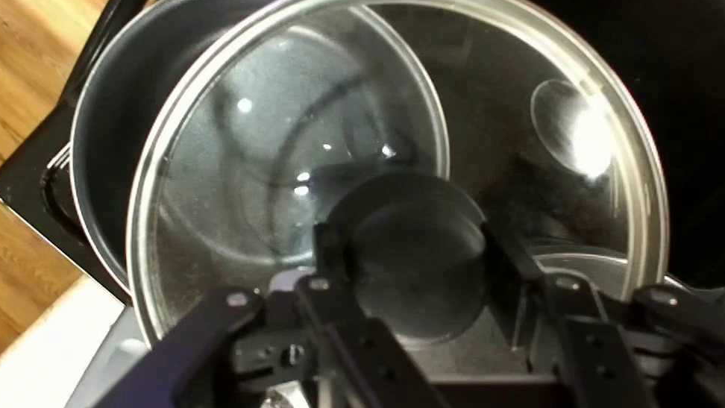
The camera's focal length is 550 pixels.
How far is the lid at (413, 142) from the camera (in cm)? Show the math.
Actual span ≈ 17.7 cm
Endpoints: (138, 166), (644, 122)
Span in pixels = √((644 − 138)² + (166 − 122)²) = 508 px
Distance from the camera = focal length × actual span / span in pixels = 550 × 17.7 / 508 = 19.2 cm
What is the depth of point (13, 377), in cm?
45.6
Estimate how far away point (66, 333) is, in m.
0.442
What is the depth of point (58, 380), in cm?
45.3
